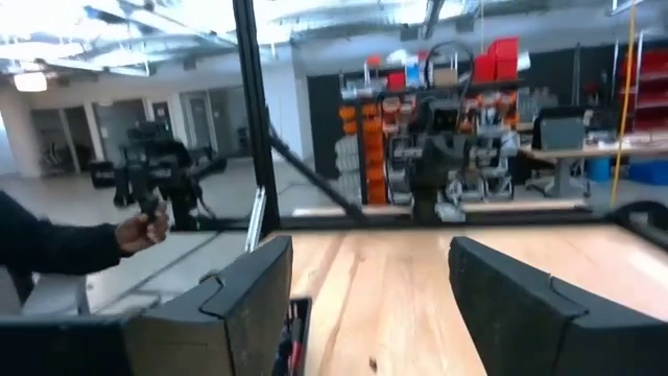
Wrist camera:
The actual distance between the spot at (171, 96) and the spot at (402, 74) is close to 322 centimeters.
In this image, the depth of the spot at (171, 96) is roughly 463 centimeters.
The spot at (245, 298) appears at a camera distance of 7 centimeters.
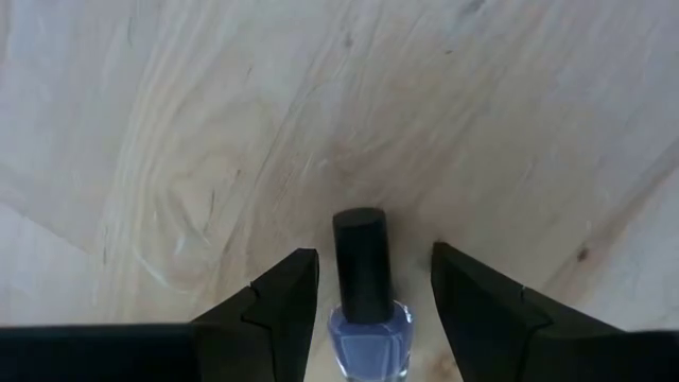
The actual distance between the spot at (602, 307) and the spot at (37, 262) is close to 21 centimeters.
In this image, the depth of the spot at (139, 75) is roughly 10 centimeters.
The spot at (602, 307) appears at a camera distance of 10 centimeters.
